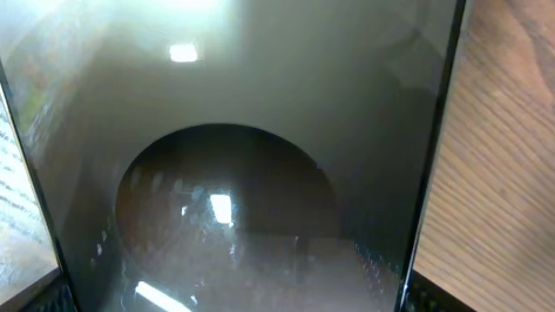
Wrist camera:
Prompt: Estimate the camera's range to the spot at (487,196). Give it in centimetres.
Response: 19.5

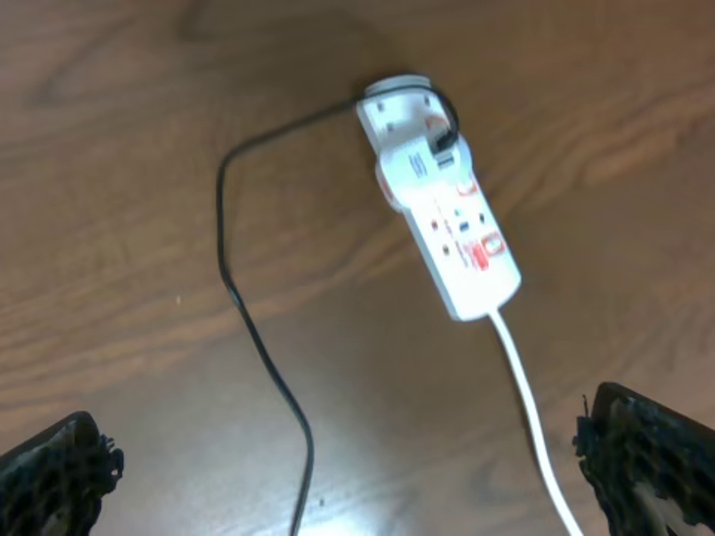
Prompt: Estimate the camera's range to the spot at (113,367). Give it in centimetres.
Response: 37.3

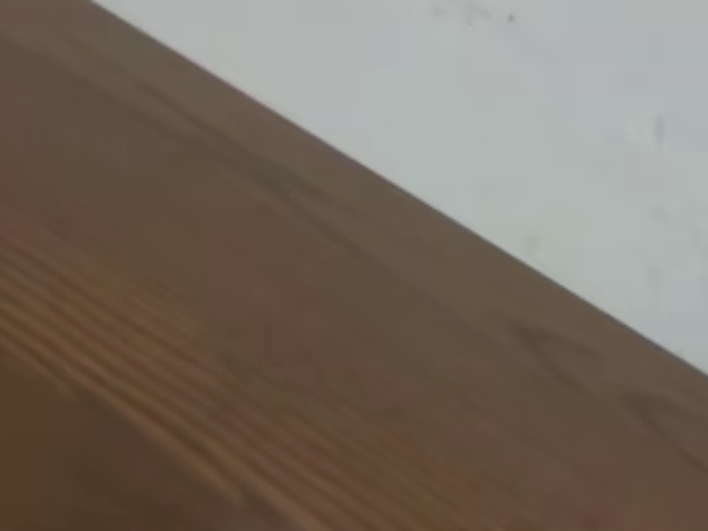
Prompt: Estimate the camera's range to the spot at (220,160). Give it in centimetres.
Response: 55.3

